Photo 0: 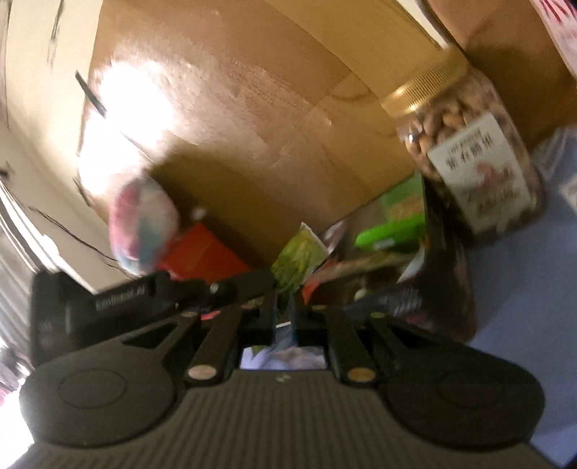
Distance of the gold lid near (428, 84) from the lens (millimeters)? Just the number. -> 149
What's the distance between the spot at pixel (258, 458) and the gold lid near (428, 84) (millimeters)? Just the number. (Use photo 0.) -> 213
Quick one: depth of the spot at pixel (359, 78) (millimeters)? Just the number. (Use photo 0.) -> 237
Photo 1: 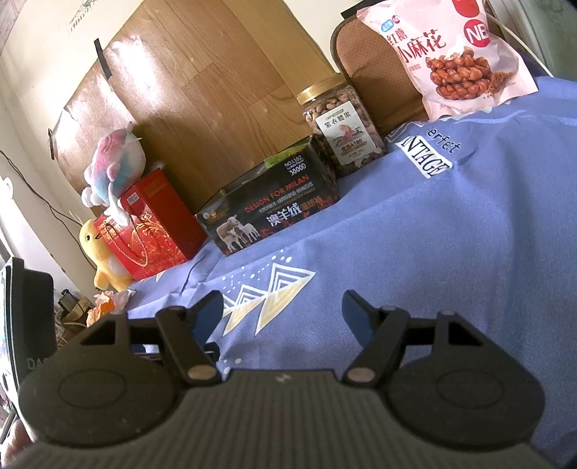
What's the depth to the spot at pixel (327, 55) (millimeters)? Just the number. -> 408
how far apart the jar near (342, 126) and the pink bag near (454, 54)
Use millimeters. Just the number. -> 213
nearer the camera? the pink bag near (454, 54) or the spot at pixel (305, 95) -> pink bag near (454, 54)
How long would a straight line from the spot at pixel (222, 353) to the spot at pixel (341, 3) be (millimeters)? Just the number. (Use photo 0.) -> 291
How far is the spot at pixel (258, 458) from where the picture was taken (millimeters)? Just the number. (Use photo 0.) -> 33
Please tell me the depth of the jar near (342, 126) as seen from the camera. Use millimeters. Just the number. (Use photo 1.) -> 380
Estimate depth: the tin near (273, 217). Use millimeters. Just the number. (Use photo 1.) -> 373
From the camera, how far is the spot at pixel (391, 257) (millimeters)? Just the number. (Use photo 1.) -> 198
